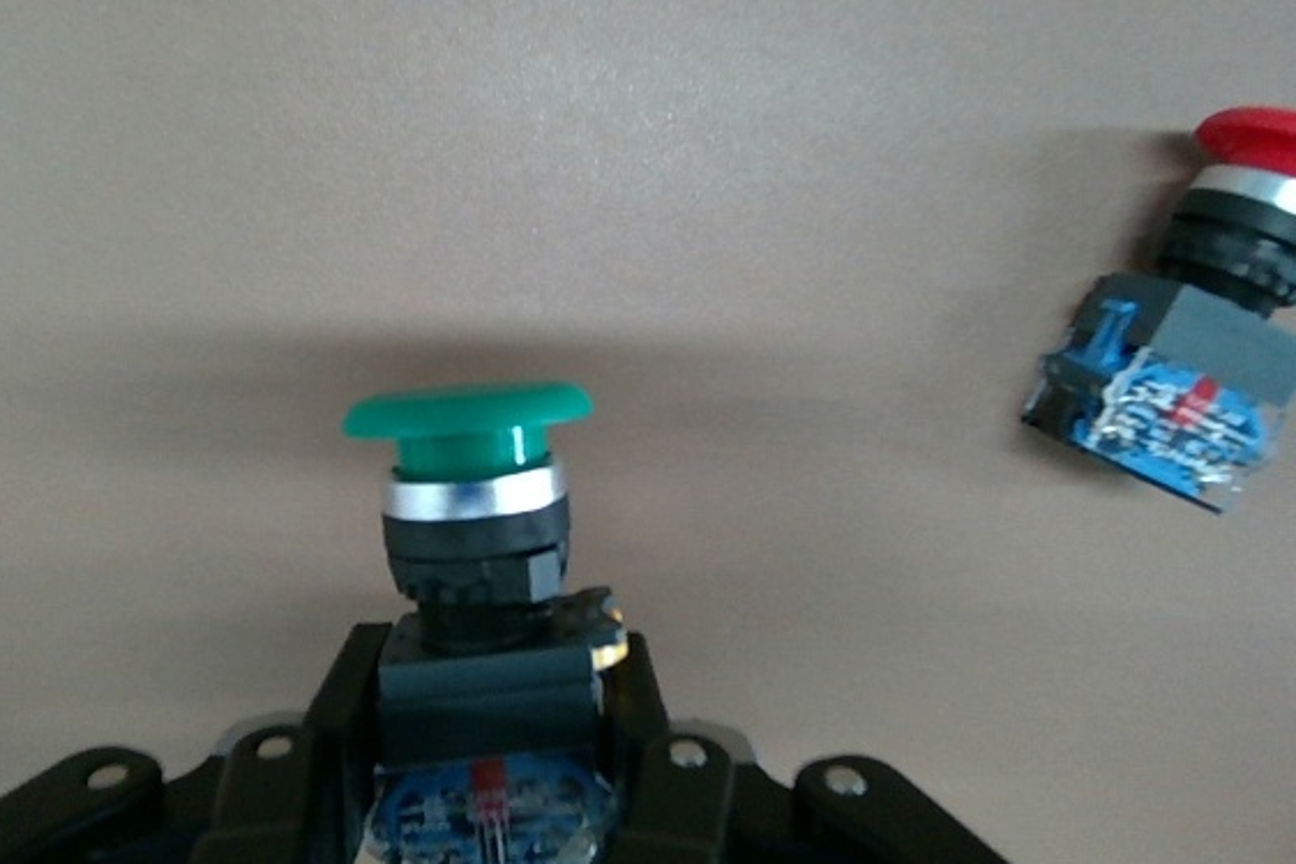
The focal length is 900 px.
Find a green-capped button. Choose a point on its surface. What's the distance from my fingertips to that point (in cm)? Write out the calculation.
Where the fingertips would meet: pixel (505, 683), depth ≈ 16.4 cm
Green-capped button: pixel (462, 434), depth ≈ 13.7 cm
Ahead = object depth − fingertip depth = 13.7 − 16.4 = -2.7 cm
Right of the fingertips ≈ -0.5 cm
Down from the fingertips ≈ -4.8 cm
Total distance = √(ahead² + right² + down²) = √((-2.7)² + (-0.5)² + (-4.8)²) = 5.5 cm
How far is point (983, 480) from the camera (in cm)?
21.1
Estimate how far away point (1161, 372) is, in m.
0.180
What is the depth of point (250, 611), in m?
0.215
